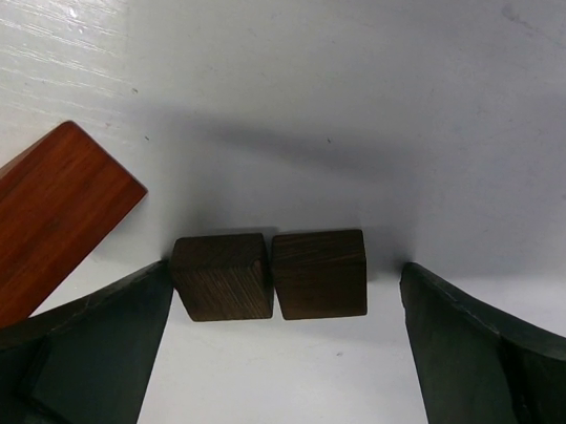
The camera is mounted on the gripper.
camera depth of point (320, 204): 0.128 metres.
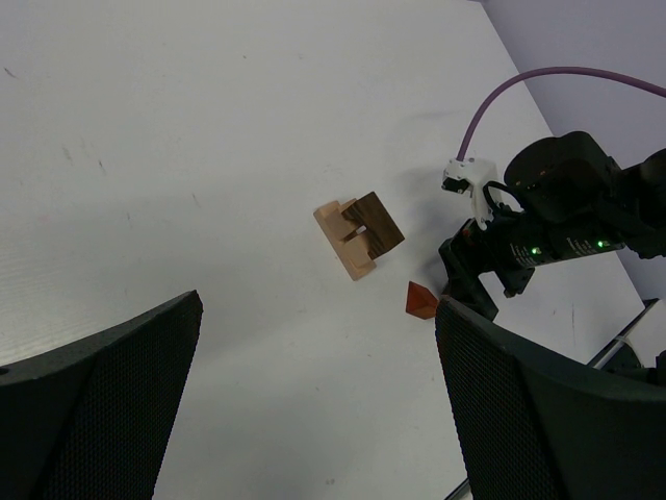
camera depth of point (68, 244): 0.337 metres.
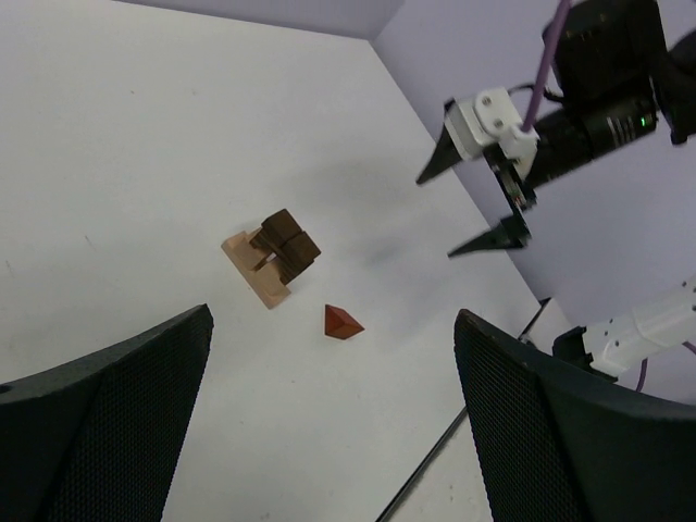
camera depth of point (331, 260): 0.572 metres.
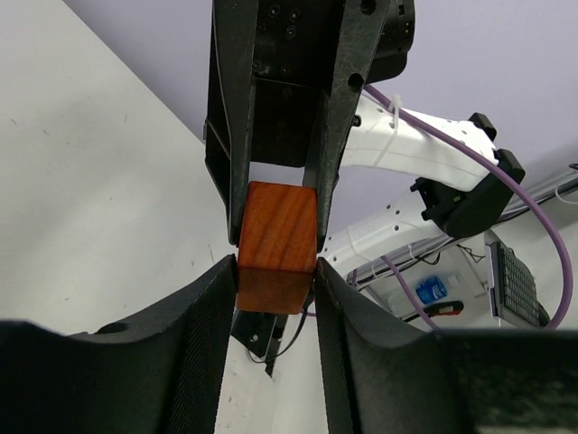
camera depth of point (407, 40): 0.253 metres.
